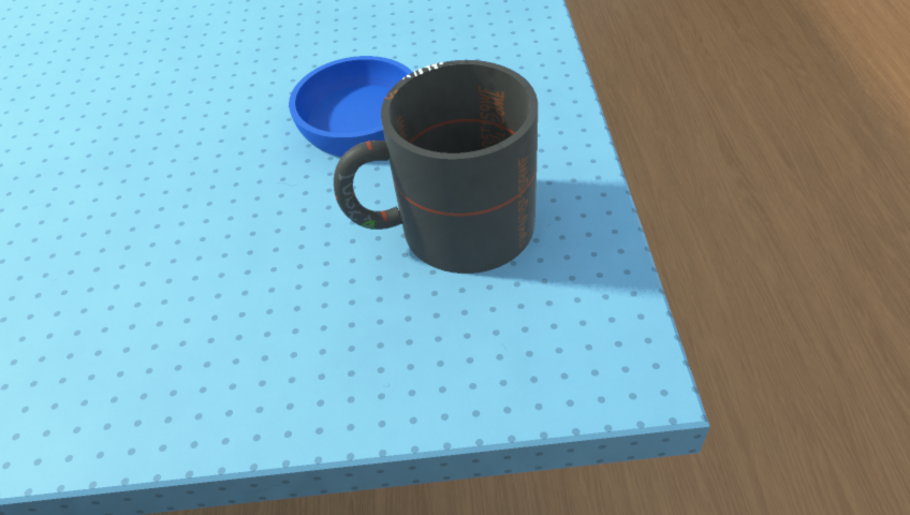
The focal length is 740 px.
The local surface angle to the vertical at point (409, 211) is 1 deg.
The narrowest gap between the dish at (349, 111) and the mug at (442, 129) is 40 millimeters.
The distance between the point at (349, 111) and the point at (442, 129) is 104 millimeters.
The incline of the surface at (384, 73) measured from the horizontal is 77 deg.
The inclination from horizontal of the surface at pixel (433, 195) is 90 deg.
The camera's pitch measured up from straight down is 41 deg.
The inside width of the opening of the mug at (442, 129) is 67 millimeters.
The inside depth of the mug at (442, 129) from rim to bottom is 75 millimeters.
